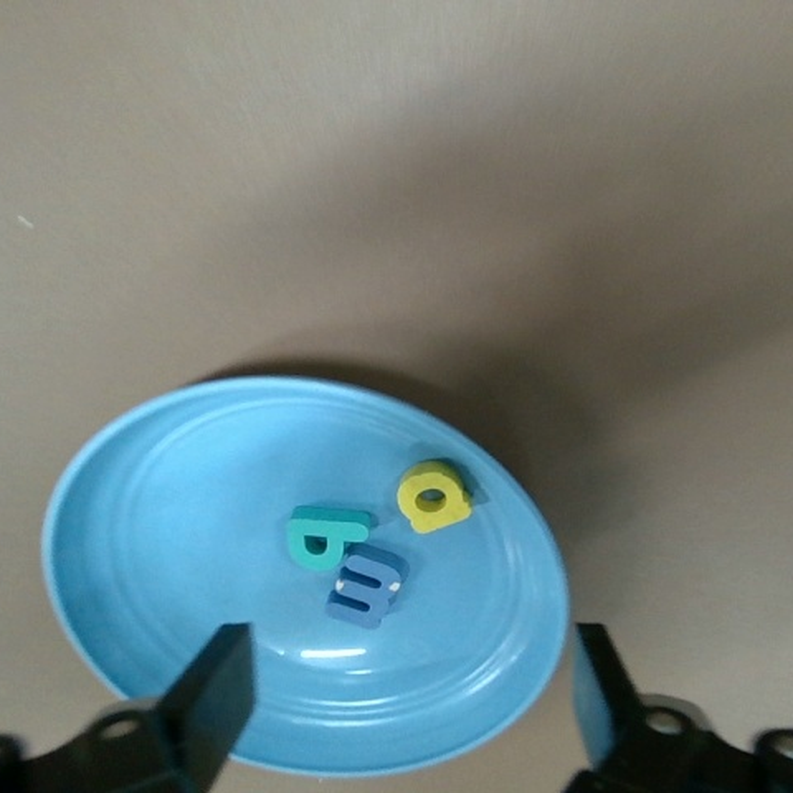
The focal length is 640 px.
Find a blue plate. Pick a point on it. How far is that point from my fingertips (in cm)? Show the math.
Where the fingertips would meet: at (414, 645), depth: about 16.4 cm
Blue plate: at (172, 508), depth: about 24.7 cm
Forward = object depth - fingertip depth = 24.7 - 16.4 = 8.3 cm
Right of the fingertips: about -9.9 cm
Down from the fingertips: about -2.2 cm
Total distance = sqrt(forward^2 + right^2 + down^2) = sqrt(8.3^2 + (-9.9)^2 + (-2.2)^2) = 13.1 cm
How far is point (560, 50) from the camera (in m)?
0.180
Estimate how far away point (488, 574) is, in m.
0.254
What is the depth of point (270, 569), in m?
0.261
